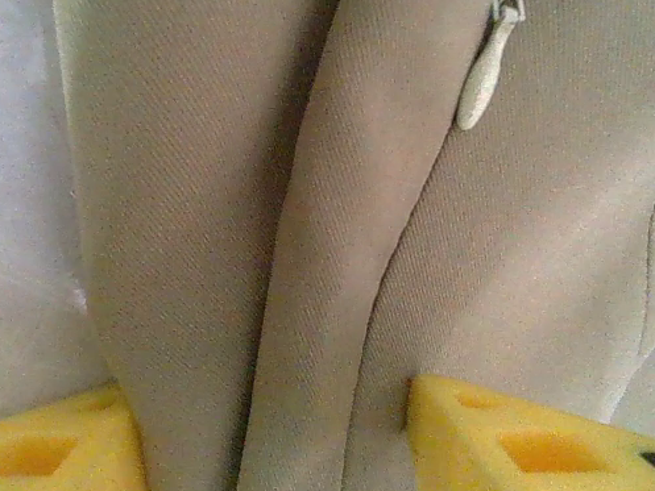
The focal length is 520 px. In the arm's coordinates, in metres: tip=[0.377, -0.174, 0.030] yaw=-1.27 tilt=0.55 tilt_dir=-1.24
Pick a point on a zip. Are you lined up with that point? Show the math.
Zip: pixel (506, 8)
Where the gripper would land: (285, 402)
Offset right in the image: about 0.030 m
Offset up in the image: about 0.066 m
Image right, in the arm's axes = (cos(yaw), sin(yaw)) = (cos(-1.27), sin(-1.27)) = (0.296, -0.955)
Image up, in the arm's axes = (-sin(yaw), cos(yaw)) = (0.955, 0.296)
Move = offset right * image right + offset up * image up = 0.030 * (0.296, -0.955) + 0.066 * (0.955, 0.296) = (0.072, -0.009) m
Target = tip + move = (0.377, -0.174) + (0.072, -0.009) = (0.449, -0.183) m
Distance to move = sqrt(0.072^2 + (-0.009)^2) = 0.073 m
Lined up (within 0.02 m)? 0.073 >= 0.02, so no
